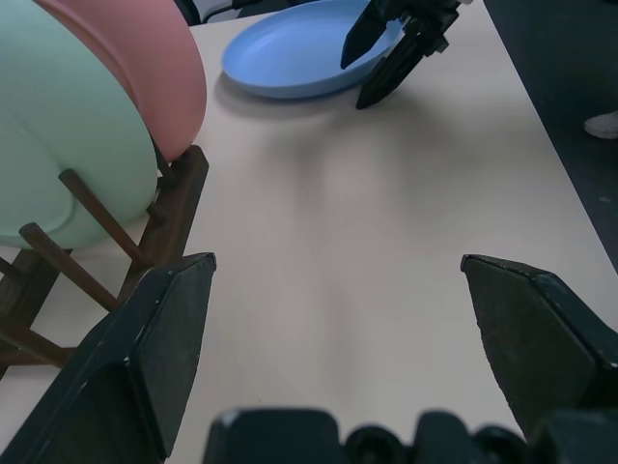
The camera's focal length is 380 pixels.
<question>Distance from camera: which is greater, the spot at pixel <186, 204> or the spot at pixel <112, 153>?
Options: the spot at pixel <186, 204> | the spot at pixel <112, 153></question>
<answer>the spot at pixel <186, 204></answer>
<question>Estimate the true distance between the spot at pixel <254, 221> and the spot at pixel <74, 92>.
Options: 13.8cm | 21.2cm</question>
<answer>13.8cm</answer>
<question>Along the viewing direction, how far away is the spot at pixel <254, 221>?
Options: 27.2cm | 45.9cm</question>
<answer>27.2cm</answer>
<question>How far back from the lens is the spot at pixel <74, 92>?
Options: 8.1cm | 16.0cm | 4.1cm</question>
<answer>16.0cm</answer>
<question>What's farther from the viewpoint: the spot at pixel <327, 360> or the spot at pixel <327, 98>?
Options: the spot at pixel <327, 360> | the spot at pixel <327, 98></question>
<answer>the spot at pixel <327, 98></answer>
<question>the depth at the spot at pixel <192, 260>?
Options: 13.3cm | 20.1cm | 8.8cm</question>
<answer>8.8cm</answer>
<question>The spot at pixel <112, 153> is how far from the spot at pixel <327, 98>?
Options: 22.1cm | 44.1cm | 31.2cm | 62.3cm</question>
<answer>22.1cm</answer>
